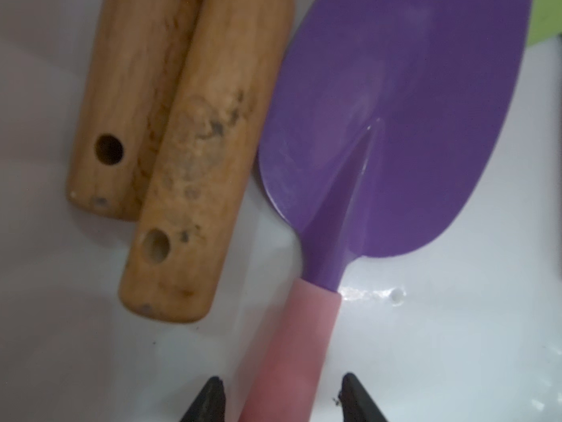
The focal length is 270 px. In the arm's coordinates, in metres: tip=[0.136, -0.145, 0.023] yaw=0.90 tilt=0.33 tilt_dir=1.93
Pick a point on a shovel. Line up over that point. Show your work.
Shovel: pixel (395, 135)
Spot straight below the gripper: (282, 387)
Error right in the picture ≈ 0.037 m
Error up in the picture ≈ 0.080 m
Picture right, in the arm's axes = (cos(yaw), sin(yaw)) = (cos(0.90), sin(0.90)) = (0.622, 0.783)
Picture up, in the arm's axes = (-sin(yaw), cos(yaw)) = (-0.783, 0.622)
Move = error right × picture right + error up × picture up = 0.037 × (0.622, 0.783) + 0.080 × (-0.783, 0.622) = (-0.040, 0.079) m
Goal = tip + move = (0.136, -0.145) + (-0.040, 0.079) = (0.096, -0.066) m
Distance to move = √((-0.040)² + 0.079²) = 0.089 m
Lined up already (within 0.02 m)? 0.089 ≥ 0.02, so no
